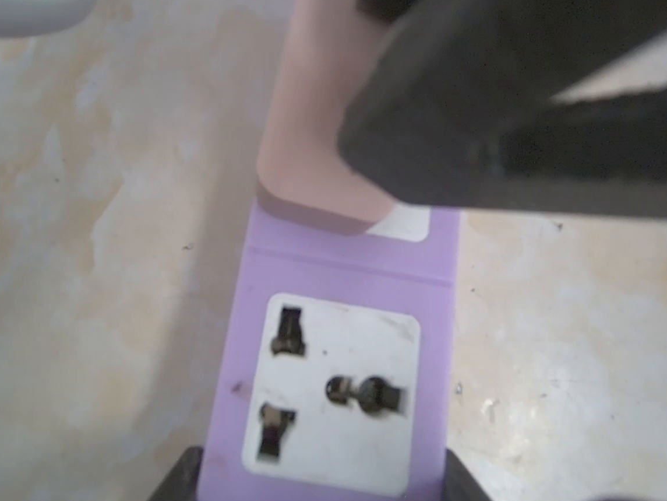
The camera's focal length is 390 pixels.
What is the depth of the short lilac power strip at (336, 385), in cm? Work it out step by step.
Actual size ≈ 4.4 cm
Opposite edges: (219, 378), (449, 393)
Size in pixels = sqrt((449 - 219)^2 + (393 - 378)^2) = 230 px
Depth = focal length * actual size / size in pixels = 390 * 4.4 / 230 = 7.5 cm
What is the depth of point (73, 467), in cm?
9.5
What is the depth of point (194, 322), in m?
0.105
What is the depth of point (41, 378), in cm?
9.9
